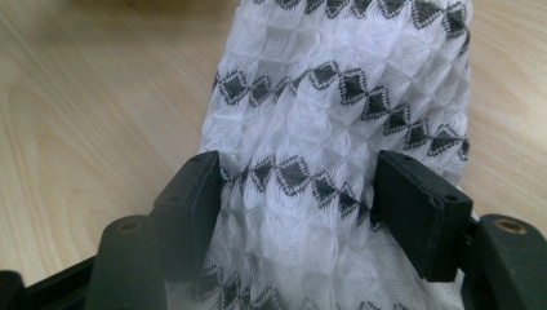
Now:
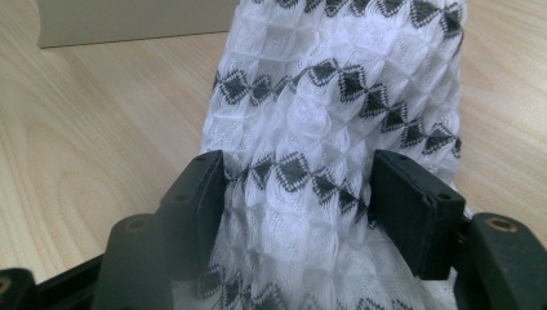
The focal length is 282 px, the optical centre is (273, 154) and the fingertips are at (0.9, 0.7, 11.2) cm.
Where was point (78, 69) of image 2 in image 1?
[88, 74]
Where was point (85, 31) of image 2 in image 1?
[96, 34]
